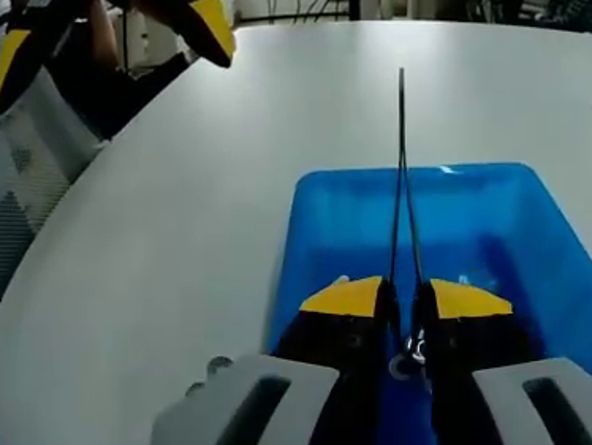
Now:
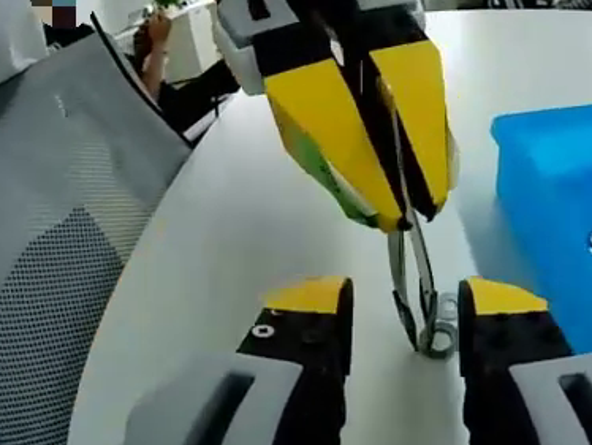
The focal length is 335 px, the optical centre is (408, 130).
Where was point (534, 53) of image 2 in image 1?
[466, 75]
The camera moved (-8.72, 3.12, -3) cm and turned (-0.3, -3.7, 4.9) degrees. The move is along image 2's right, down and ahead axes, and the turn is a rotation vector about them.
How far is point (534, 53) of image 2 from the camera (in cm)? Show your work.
In image 1: (466, 75)
Lens distortion: too large to triangulate
Depth ≈ 46.3 cm
